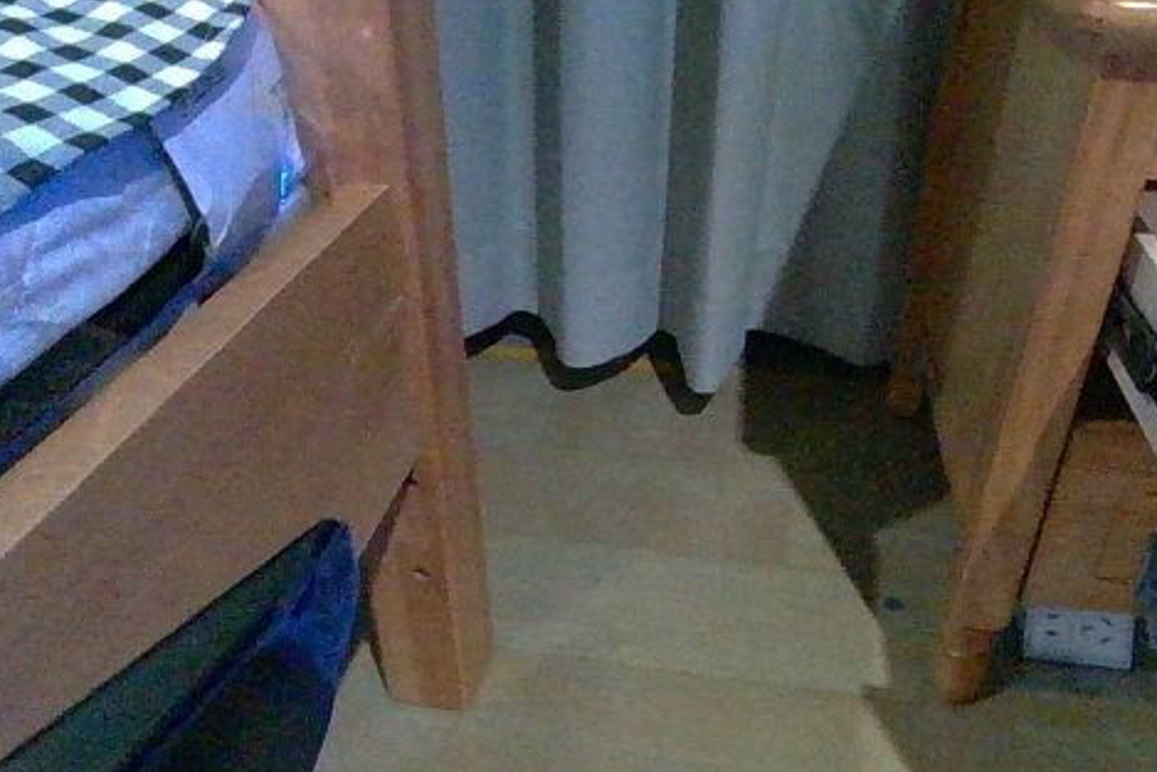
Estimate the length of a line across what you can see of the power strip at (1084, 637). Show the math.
True size ≈ 7.7 cm
Opposite edges: (1025, 633), (1133, 642)
Apparent size = √((1133 - 1025)² + (642 - 633)²) = 108 px
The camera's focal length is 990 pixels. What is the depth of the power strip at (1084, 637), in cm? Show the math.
Distance from the camera = focal length × true size / apparent size = 990 × 7.7 / 108 = 70.6 cm
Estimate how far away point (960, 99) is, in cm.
74.9
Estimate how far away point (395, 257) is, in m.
0.486
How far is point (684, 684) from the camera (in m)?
0.710
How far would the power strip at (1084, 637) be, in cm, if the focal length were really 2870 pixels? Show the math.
Distance from the camera = focal length × true size / apparent size = 2870 × 7.7 / 108 = 204.6 cm
